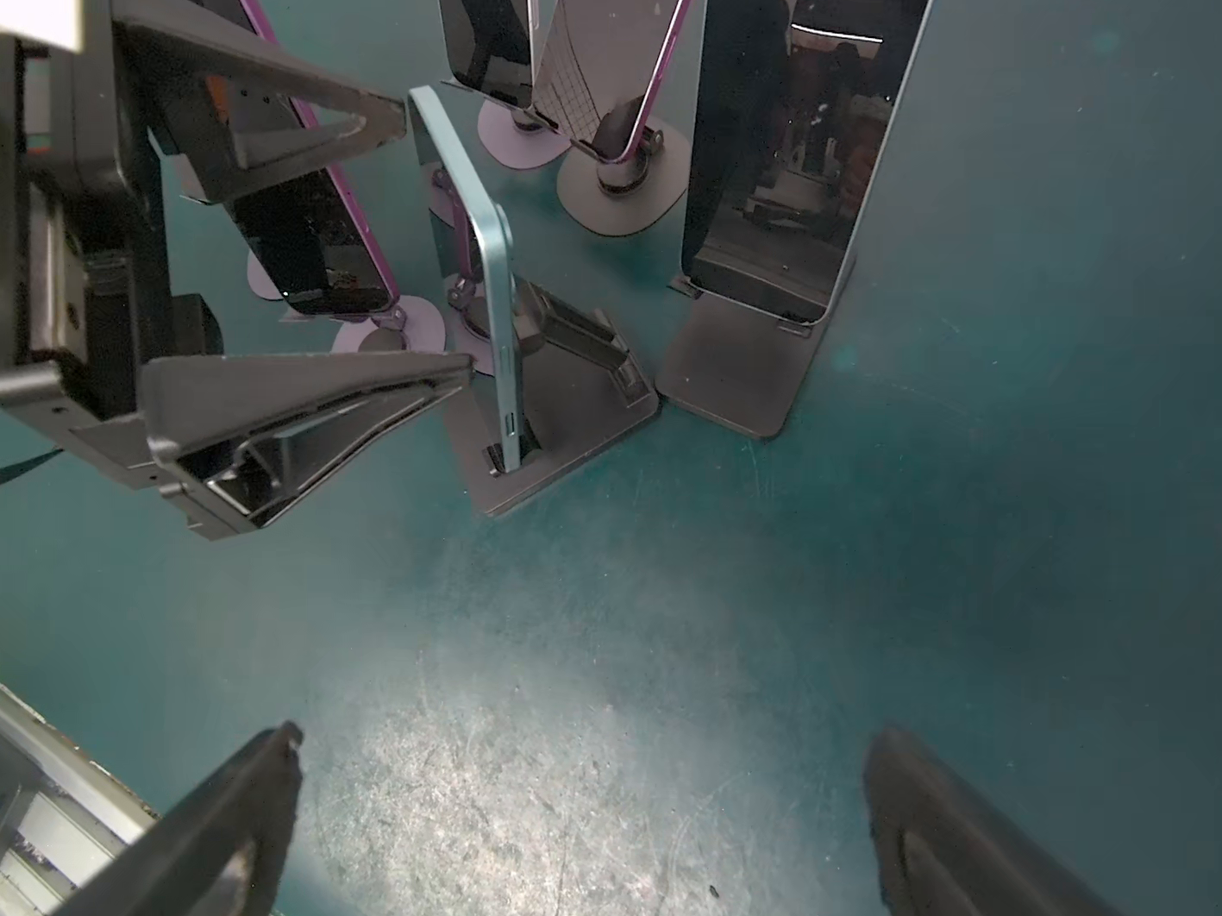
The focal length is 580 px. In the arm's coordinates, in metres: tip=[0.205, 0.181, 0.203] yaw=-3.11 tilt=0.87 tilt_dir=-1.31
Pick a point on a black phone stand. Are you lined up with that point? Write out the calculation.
Black phone stand: pixel (566, 414)
Where the gripper would land if lowered vertically: (686, 703)
Gap right in the picture ~ -0.054 m
Gap up in the picture ~ 0.137 m
Picture right, in the arm's axes = (cos(yaw), sin(yaw)) = (cos(-3.11), sin(-3.11)) = (-1.000, -0.032)
Picture up, in the arm's axes = (-sin(yaw), cos(yaw)) = (0.032, -1.000)
Move = gap right * picture right + gap up * picture up = -0.054 * (-1.000, -0.032) + 0.137 * (0.032, -1.000) = (0.058, -0.135) m
New position = tip + move = (0.205, 0.181) + (0.058, -0.135) = (0.263, 0.046) m
Length of the move = sqrt(0.058**2 + (-0.135)**2) = 0.147 m
Lined up (within 0.02 m)? 0.147 >= 0.02, so no
